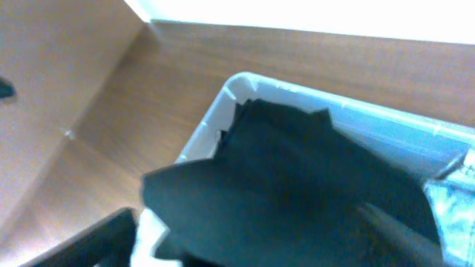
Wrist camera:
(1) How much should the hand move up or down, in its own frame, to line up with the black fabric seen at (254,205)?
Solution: Down 6.7cm
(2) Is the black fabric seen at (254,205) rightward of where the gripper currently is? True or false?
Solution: True
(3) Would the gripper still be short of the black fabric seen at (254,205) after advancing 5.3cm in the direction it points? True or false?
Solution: True
